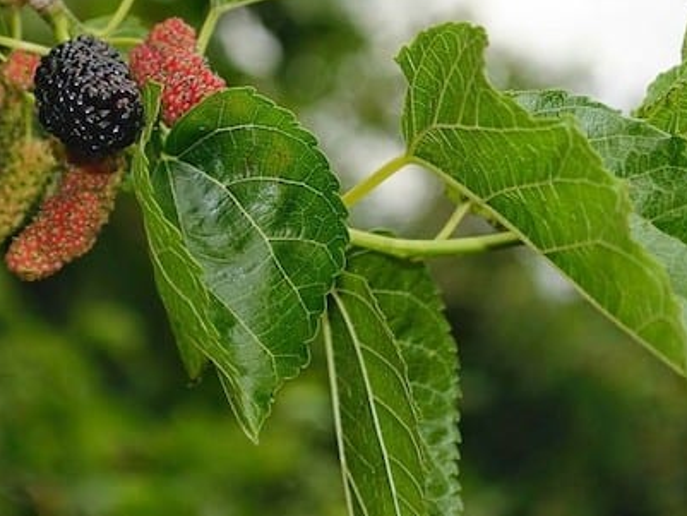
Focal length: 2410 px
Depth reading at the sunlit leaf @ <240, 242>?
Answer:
0.372 metres
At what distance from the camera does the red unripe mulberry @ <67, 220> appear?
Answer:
0.388 metres
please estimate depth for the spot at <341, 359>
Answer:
0.399 metres
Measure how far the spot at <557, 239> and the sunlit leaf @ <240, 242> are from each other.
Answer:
0.052 metres
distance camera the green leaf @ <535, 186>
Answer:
0.345 metres
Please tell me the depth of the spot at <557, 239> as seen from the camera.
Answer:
0.344 metres
